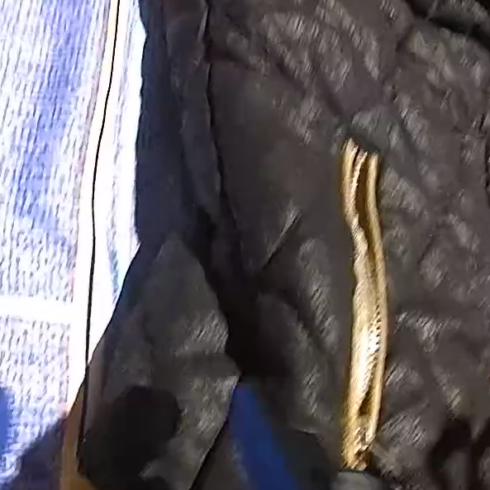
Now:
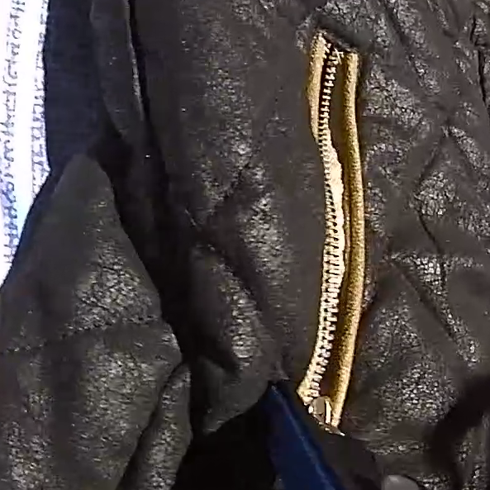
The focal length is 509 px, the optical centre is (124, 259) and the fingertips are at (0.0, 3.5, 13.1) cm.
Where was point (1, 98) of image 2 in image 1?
[110, 182]
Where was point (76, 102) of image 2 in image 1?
[169, 191]
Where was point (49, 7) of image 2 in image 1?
[144, 107]
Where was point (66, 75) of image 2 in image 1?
[159, 167]
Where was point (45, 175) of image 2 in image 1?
[140, 243]
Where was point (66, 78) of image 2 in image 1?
[159, 170]
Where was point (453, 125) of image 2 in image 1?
[449, 213]
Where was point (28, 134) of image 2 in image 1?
[128, 210]
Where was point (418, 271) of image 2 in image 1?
[417, 330]
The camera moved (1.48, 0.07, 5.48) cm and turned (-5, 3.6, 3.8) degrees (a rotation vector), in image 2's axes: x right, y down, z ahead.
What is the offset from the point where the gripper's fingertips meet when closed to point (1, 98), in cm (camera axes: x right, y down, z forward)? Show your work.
Match in image 1: (110, 182)
Lens distortion: too large to triangulate
Estimated depth ≈ 13.6 cm
Right of the camera ≈ -3.5 cm
Down from the camera ≈ -4.6 cm
Offset = (right, down, depth) - fingertips = (-3.5, -4.6, 13.6) - (0.0, 3.5, 13.1) = (-3.5, -8.1, 0.5) cm
Is that point where the fingertips would close? no
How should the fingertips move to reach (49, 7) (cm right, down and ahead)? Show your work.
Match in image 1: (144, 107)
Lens distortion: too large to triangulate
Estimated depth ≈ 14.3 cm
Right of the camera ≈ -2.3 cm
Down from the camera ≈ -7.8 cm
Offset = (right, down, depth) - fingertips = (-2.3, -7.8, 14.3) - (0.0, 3.5, 13.1) = (-2.3, -11.3, 1.2) cm
Is that point where the fingertips would close? no
